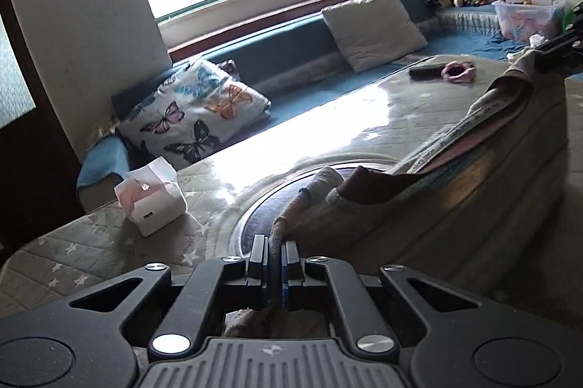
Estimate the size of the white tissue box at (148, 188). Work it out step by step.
Real size ≈ 9.8 cm
Edges: (136, 169), (169, 222)
Size in pixels = sqrt((169 - 136)^2 + (222 - 169)^2) = 62 px
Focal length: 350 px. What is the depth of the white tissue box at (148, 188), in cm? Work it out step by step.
Depth = focal length * real size / size in pixels = 350 * 9.8 / 62 = 55.3 cm
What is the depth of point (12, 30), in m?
1.532
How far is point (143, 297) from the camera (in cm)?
7.9
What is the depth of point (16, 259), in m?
0.570
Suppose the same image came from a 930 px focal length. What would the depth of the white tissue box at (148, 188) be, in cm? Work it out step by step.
Depth = focal length * real size / size in pixels = 930 * 9.8 / 62 = 147.0 cm
